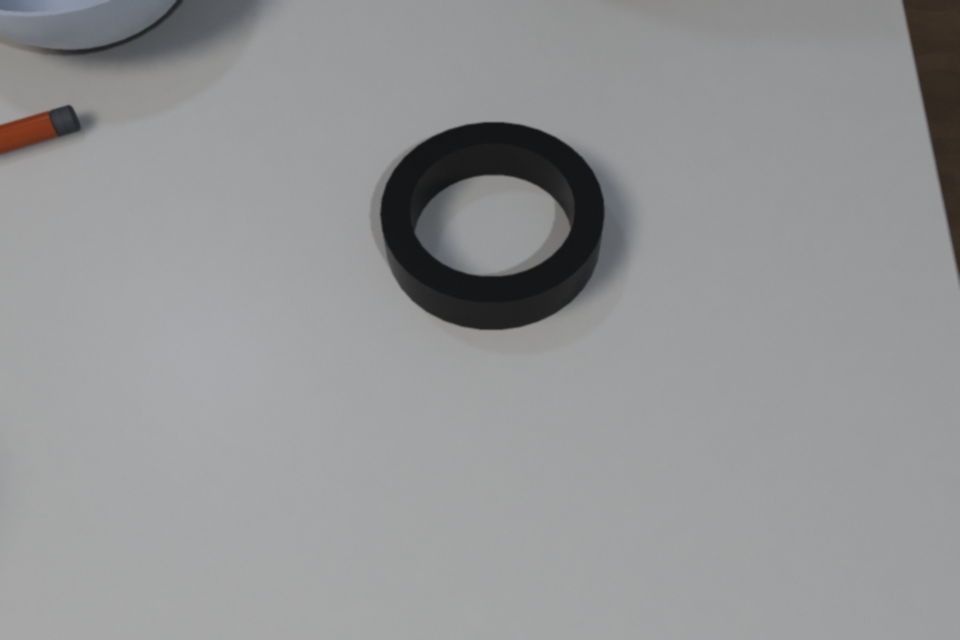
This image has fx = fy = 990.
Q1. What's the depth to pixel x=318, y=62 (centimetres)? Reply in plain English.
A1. About 53.9 cm.

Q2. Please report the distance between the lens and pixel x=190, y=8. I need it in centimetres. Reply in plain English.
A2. Roughly 56.2 cm from the viewpoint.

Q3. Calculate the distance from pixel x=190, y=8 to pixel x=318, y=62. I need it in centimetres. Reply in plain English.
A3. That's roughly 8.8 cm.

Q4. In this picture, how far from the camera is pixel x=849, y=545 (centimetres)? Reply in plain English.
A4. 39.7 cm or so.

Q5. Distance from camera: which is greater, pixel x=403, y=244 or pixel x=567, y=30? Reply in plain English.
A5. The farther one is pixel x=567, y=30.

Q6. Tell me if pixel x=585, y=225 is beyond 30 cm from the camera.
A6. yes

